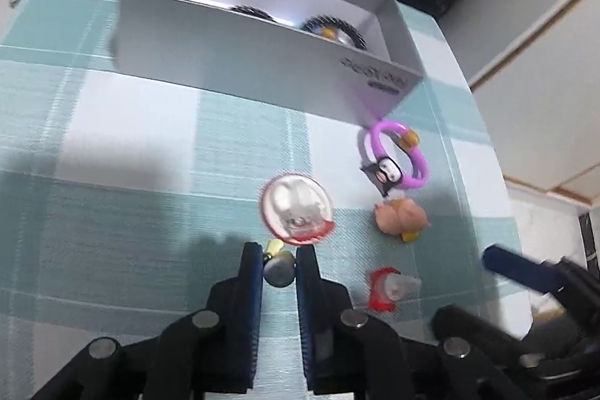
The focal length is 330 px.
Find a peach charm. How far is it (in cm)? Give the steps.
Pixel: (400, 217)
Edges: (382, 234), (416, 202)
Apparent size = sqrt((416 - 382)**2 + (234 - 202)**2) = 47 px
Actual size ~ 2.8 cm
Distance from the camera = focal length * actual size / apparent size = 330 * 2.8 / 47 = 19.7 cm
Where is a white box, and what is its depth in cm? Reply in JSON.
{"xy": [256, 44], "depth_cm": 16.6}
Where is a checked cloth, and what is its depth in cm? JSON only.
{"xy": [88, 141], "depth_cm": 15.7}
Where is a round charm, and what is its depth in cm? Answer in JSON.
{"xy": [296, 209], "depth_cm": 18.3}
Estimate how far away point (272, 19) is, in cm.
24.2
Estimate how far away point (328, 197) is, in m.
0.193
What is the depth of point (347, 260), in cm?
18.2
